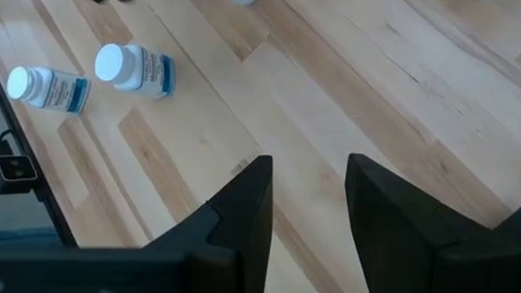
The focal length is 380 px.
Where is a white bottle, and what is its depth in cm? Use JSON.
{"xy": [53, 90], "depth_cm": 46.7}
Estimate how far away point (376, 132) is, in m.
0.35
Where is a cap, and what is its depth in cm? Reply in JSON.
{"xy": [113, 56], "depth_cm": 38.6}
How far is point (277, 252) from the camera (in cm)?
37.4
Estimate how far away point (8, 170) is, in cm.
49.0
